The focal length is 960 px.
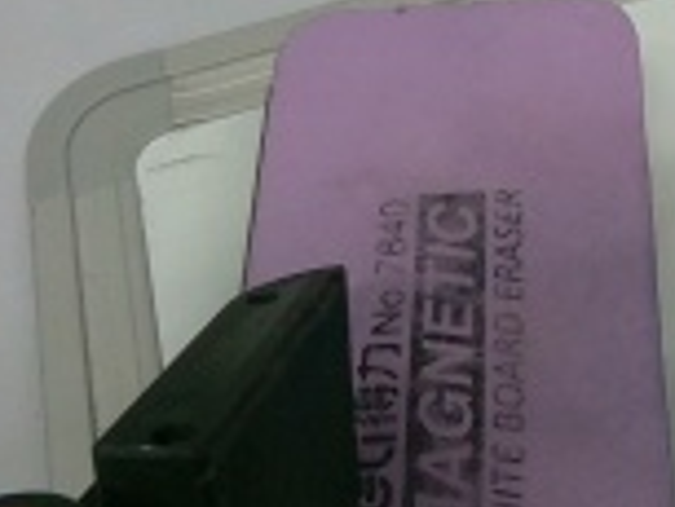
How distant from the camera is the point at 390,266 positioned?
10.7cm

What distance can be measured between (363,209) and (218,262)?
50 millimetres

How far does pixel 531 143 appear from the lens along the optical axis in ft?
0.36

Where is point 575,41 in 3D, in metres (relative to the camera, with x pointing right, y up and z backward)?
(0.030, 0.026, -0.117)

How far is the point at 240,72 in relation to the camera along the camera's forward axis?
174 mm

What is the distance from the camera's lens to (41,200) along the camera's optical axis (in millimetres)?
170

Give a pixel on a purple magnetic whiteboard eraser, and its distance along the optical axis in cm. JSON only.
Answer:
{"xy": [487, 218], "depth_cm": 10.6}

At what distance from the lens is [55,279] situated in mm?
162

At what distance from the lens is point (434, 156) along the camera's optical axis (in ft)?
0.37

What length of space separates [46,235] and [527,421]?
0.10 m

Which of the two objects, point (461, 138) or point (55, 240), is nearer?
point (461, 138)

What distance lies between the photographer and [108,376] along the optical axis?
15.2 centimetres

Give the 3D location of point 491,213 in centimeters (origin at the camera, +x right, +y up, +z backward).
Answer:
(1.7, 0.4, -10.6)

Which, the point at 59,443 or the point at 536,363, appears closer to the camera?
the point at 536,363

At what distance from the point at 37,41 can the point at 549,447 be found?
14.9 centimetres

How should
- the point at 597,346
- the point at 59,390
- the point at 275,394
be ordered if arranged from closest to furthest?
the point at 275,394
the point at 597,346
the point at 59,390

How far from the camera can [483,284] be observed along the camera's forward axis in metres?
0.10

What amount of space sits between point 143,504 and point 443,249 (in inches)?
1.91
